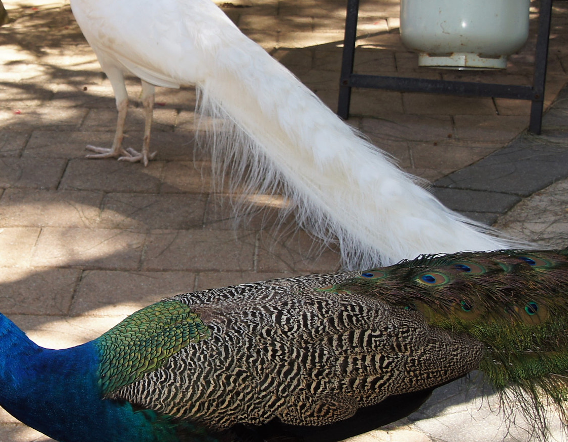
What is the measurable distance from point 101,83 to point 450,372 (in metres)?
4.13

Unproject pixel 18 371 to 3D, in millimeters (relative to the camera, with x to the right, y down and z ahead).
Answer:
(-572, 324, 2184)

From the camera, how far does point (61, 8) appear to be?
23.3ft

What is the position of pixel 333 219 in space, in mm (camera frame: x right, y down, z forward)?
(195, -4, 3904)

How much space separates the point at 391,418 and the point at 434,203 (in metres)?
1.43

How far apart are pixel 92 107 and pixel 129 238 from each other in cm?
157

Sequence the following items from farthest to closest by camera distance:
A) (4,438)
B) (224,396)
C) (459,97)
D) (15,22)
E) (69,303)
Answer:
(15,22)
(459,97)
(69,303)
(4,438)
(224,396)

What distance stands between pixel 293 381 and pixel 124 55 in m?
2.87

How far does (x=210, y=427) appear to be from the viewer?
84.0 inches

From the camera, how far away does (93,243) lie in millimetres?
4182

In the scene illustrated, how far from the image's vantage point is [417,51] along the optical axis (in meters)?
5.34

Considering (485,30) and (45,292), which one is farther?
(485,30)

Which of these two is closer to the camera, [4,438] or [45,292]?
[4,438]

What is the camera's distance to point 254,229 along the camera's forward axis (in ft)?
14.1

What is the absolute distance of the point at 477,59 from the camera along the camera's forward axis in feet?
17.1

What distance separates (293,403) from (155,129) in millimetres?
3342

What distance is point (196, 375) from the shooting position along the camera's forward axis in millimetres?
2127

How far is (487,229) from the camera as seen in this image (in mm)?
3574

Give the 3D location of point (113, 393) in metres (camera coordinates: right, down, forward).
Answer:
(-0.36, 0.37, 2.14)

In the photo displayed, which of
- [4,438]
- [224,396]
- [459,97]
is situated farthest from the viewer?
[459,97]

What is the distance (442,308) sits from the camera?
2266mm

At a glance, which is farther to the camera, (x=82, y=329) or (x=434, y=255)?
(x=82, y=329)

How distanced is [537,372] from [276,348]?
1.97 ft
